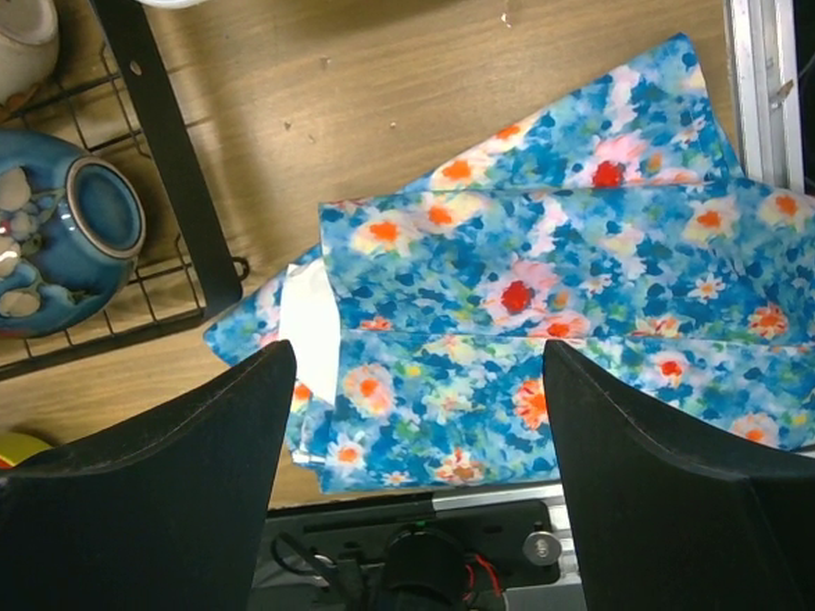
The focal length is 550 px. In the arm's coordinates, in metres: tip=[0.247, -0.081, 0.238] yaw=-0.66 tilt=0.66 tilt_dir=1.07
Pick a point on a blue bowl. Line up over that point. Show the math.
Blue bowl: pixel (65, 211)
Going straight down, the gripper lands at: (466, 241)
Error right in the picture ≈ -0.206 m
Error up in the picture ≈ 0.027 m
Picture right, in the arm's axes = (cos(yaw), sin(yaw)) = (cos(-0.66), sin(-0.66)) = (0.790, -0.613)
Picture up, in the arm's axes = (-sin(yaw), cos(yaw)) = (0.613, 0.790)
Move = error right × picture right + error up × picture up = -0.206 × (0.790, -0.613) + 0.027 × (0.613, 0.790) = (-0.146, 0.148) m
New position = tip + move = (0.247, -0.081) + (-0.146, 0.148) = (0.101, 0.067) m
Length of the move = √((-0.146)² + 0.148²) = 0.208 m
Lined up already (within 0.02 m)? 0.208 ≥ 0.02, so no
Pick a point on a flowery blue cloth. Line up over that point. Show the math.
Flowery blue cloth: pixel (686, 277)
Going straight down, the gripper lands at: (466, 241)
Error right in the picture ≈ 0.139 m
Error up in the picture ≈ -0.020 m
Picture right, in the arm's axes = (cos(yaw), sin(yaw)) = (cos(-0.66), sin(-0.66)) = (0.790, -0.613)
Picture up, in the arm's axes = (-sin(yaw), cos(yaw)) = (0.613, 0.790)
Move = error right × picture right + error up × picture up = 0.139 × (0.790, -0.613) + (-0.020) × (0.613, 0.790) = (0.098, -0.101) m
New position = tip + move = (0.247, -0.081) + (0.098, -0.101) = (0.345, -0.182) m
Length of the move = √(0.098² + (-0.101)²) = 0.141 m
Lined up already (within 0.02 m)? 0.141 ≥ 0.02, so no
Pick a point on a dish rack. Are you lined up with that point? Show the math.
Dish rack: pixel (182, 285)
Going straight down, the gripper lands at: (466, 241)
Error right in the picture ≈ -0.208 m
Error up in the picture ≈ -0.035 m
Picture right, in the arm's axes = (cos(yaw), sin(yaw)) = (cos(-0.66), sin(-0.66)) = (0.790, -0.613)
Picture up, in the arm's axes = (-sin(yaw), cos(yaw)) = (0.613, 0.790)
Move = error right × picture right + error up × picture up = -0.208 × (0.790, -0.613) + (-0.035) × (0.613, 0.790) = (-0.186, 0.100) m
New position = tip + move = (0.247, -0.081) + (-0.186, 0.100) = (0.061, 0.019) m
Length of the move = √((-0.186)² + 0.100²) = 0.211 m
Lined up (within 0.02 m)? 0.211 ≥ 0.02, so no
